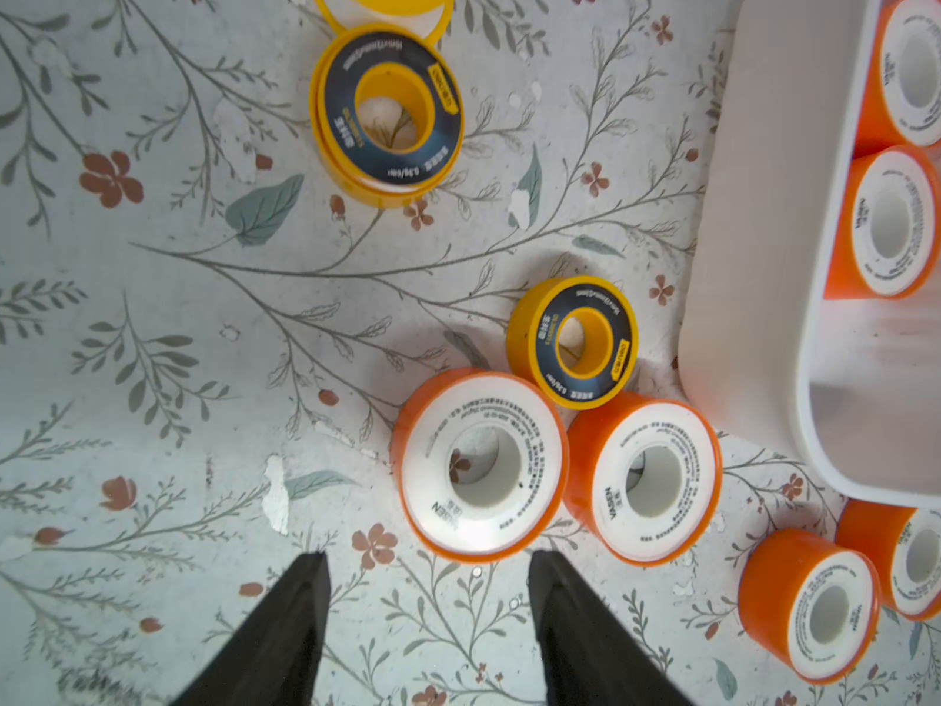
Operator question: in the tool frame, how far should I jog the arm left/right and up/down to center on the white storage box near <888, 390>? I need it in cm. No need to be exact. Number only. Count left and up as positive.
(-26, -4)
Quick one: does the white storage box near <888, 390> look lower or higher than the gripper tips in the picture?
higher
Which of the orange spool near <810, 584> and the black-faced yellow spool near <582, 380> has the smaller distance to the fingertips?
black-faced yellow spool
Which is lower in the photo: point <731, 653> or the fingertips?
point <731, 653>
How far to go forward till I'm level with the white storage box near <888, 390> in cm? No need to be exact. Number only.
13
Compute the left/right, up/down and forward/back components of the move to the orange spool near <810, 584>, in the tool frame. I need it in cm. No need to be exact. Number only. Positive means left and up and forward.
(-20, -11, 7)
